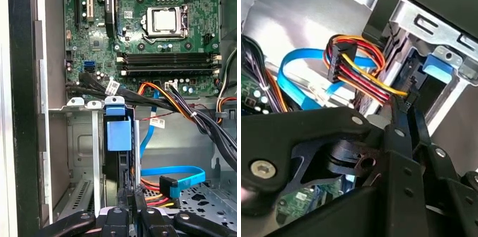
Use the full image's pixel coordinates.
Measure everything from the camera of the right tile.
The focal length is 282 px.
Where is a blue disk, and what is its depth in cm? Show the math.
Location: (440, 63)
Opposite edges: (425, 61), (451, 77)
Size in the image = sqrt((451 - 425)^2 + (77 - 61)^2) = 31 px
True size: about 1.7 cm
Distance from the camera = focal length * true size / size in the image = 282 * 1.7 / 31 = 15.5 cm
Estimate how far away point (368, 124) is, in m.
0.12
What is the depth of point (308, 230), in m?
0.07
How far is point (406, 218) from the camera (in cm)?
7.5
